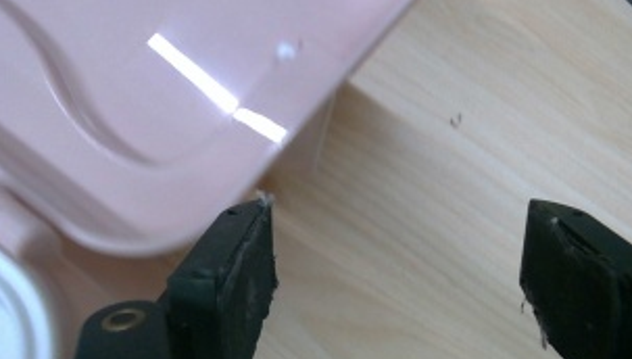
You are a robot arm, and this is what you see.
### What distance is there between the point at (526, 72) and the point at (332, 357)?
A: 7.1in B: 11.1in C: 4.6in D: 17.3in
A

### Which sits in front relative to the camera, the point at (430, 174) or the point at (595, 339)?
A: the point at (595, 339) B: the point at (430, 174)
A

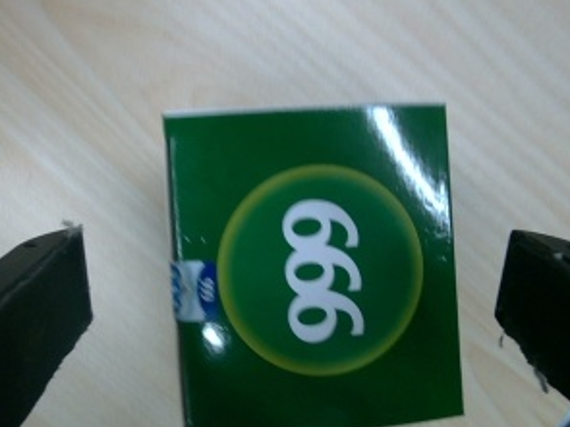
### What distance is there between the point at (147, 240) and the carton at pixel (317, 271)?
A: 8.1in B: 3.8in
B

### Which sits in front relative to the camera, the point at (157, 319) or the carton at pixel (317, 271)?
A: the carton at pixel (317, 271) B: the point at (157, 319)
A

